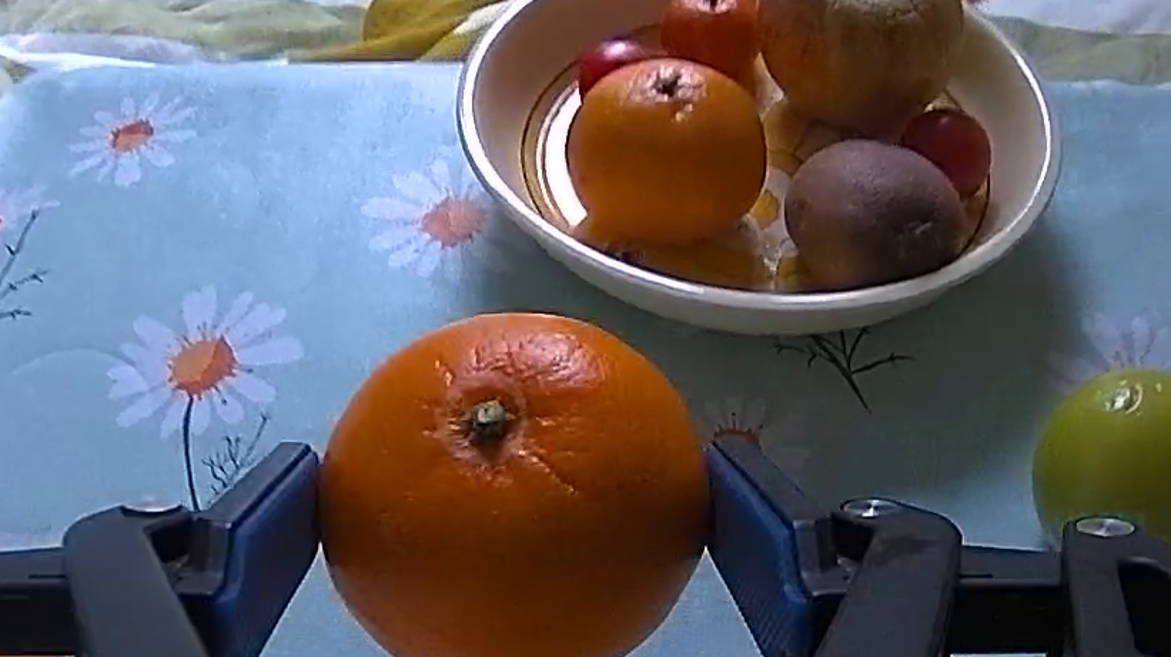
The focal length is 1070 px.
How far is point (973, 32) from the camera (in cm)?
35.9
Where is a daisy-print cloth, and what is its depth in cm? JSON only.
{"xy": [74, 338], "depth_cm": 32.9}
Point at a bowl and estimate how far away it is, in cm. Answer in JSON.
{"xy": [518, 87], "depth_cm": 37.7}
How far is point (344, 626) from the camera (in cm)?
25.0
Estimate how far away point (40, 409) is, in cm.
30.7
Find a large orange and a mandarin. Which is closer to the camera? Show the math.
Large orange: at (511, 492), depth ≈ 12.5 cm
Mandarin: at (669, 144), depth ≈ 30.0 cm
Compare the depths: 12.5 < 30.0
Closer: large orange
